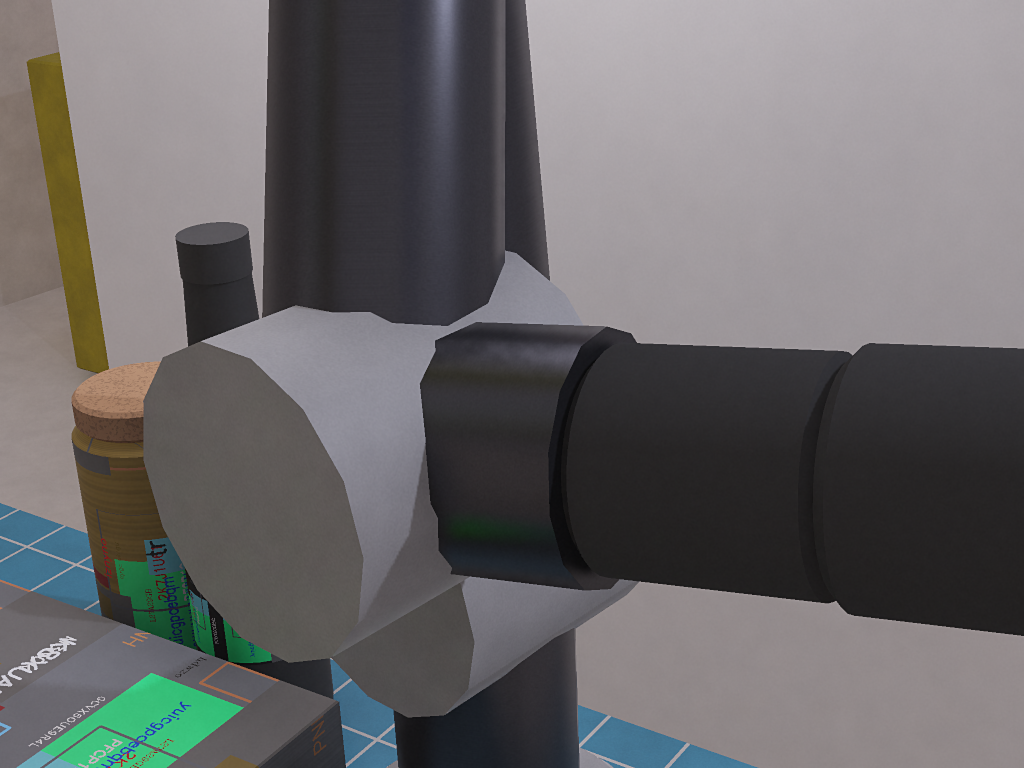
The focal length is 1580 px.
Estimate how far pixel 314,83 lies from pixel 942,269 in the physical scene.
[A] 70 cm
[B] 45 cm
B
What's the camera's distance to pixel 404,690?
[A] 53 cm
[B] 95 cm
A
Is pixel 578,199 nearer than 200 cm to the camera or not?
[A] No
[B] Yes
B
Which is further into the scene, pixel 60,754 or pixel 592,622?
[A] pixel 60,754
[B] pixel 592,622
B
Is pixel 314,83 set back farther from the camera than pixel 31,598?
[A] No
[B] Yes
A
Give the depth of pixel 942,269 relative to the camera.
[A] 132 cm
[B] 78 cm
B
Using depth, how far is pixel 404,690 from pixel 592,622?
[A] 18 cm
[B] 48 cm
[C] 29 cm
[D] 78 cm
B
